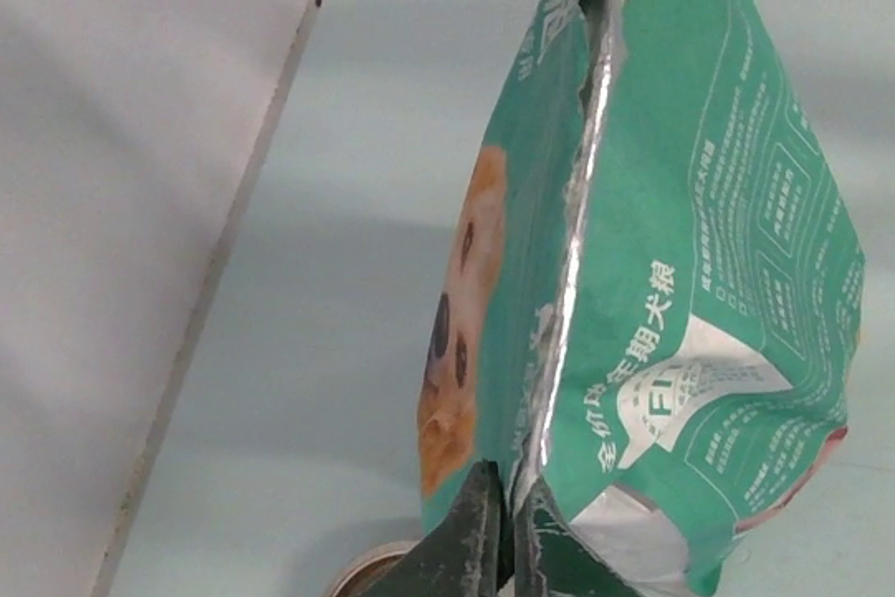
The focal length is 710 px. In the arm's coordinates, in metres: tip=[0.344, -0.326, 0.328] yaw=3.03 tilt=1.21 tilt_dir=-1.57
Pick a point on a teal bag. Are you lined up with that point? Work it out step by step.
Teal bag: pixel (647, 323)
Going straight down, the gripper lands at: (670, 577)
Gap right in the picture ≈ 0.028 m (measured in the arm's xy plane; from this camera angle, the point appears left of the landing spot)
Gap up in the picture ≈ 0.042 m
Picture right, in the arm's axes = (cos(yaw), sin(yaw)) = (cos(3.03), sin(3.03)) = (-0.994, 0.111)
Picture up, in the arm's axes = (-sin(yaw), cos(yaw)) = (-0.111, -0.994)
Move = gap right × picture right + gap up × picture up = 0.028 × (-0.994, 0.111) + 0.042 × (-0.111, -0.994) = (-0.032, -0.039) m
Target = tip + move = (0.344, -0.326) + (-0.032, -0.039) = (0.312, -0.365) m
Length of the move = √((-0.032)² + (-0.039)²) = 0.050 m
Lined up (within 0.02 m)? 0.050 ≥ 0.02, so no
